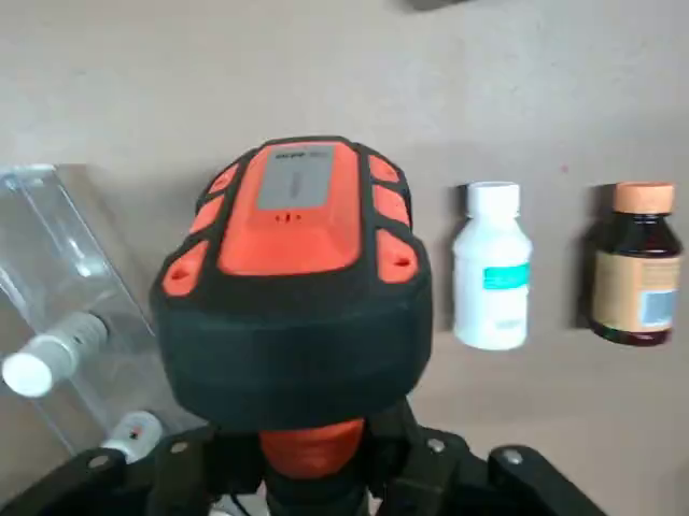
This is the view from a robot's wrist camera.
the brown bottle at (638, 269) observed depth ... 24.5 cm
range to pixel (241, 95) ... 24.8 cm
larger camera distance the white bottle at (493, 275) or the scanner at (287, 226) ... the white bottle
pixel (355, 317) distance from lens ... 7.2 cm
